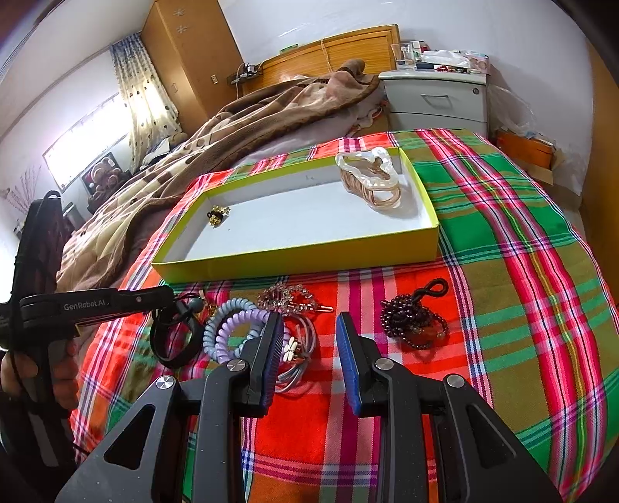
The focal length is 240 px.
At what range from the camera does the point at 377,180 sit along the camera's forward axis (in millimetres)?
196

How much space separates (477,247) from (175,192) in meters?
0.619

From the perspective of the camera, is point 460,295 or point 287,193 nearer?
point 460,295

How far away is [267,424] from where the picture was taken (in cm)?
11.5

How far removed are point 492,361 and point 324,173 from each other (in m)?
0.257

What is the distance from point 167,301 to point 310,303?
128 mm

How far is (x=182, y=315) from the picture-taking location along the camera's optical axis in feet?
0.583

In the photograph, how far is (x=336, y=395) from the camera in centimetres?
12.1

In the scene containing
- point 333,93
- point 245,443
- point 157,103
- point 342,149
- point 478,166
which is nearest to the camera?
point 245,443

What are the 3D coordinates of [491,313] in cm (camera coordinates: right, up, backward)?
(12.0, -3.5, -11.9)

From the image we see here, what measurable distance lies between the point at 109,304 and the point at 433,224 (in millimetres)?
239

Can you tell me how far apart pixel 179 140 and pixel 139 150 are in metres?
0.441

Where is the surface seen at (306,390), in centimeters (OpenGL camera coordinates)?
(-0.1, -7.8, -12.7)

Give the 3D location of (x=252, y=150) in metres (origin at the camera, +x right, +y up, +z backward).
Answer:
(-0.143, 0.285, -0.564)

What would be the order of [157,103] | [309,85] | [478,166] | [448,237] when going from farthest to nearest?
1. [157,103]
2. [309,85]
3. [478,166]
4. [448,237]

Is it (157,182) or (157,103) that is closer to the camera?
(157,182)

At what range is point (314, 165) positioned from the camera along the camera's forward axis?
272mm

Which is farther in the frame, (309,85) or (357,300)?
(309,85)

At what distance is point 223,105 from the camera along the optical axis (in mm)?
1619

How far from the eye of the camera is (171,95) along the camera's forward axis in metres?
1.686

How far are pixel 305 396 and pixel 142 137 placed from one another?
2.698 meters

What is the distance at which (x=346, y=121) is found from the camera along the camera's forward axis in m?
0.668

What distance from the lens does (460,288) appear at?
0.456 ft
